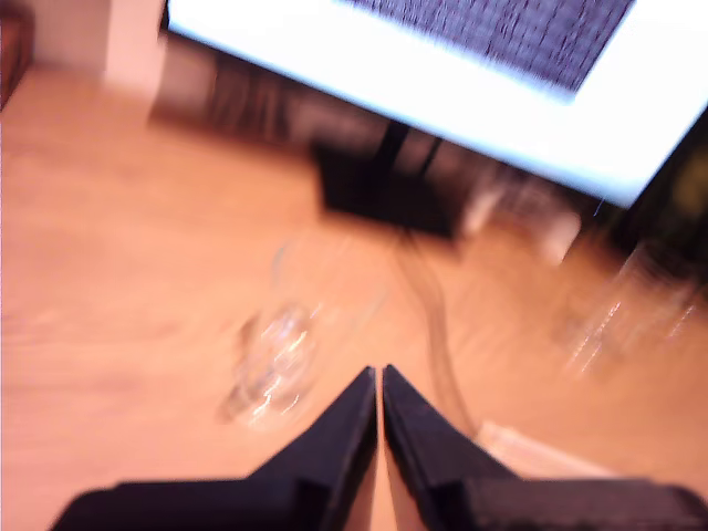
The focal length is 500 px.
Is the surface at (309, 335) out past 0.2 meters from the camera? (yes/no)
Yes

the blurred cup at (277, 360) further from lens than the surface at (418, 337)
(yes/no)
No

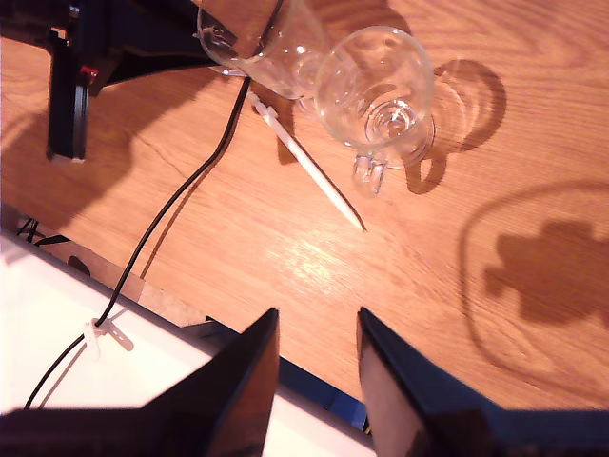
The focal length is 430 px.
Is the surface at (468, 20) out past 0.6 meters from the camera? (yes/no)
No

the surface at (234, 327) further from lens than the surface at (468, 326)
(yes/no)
Yes

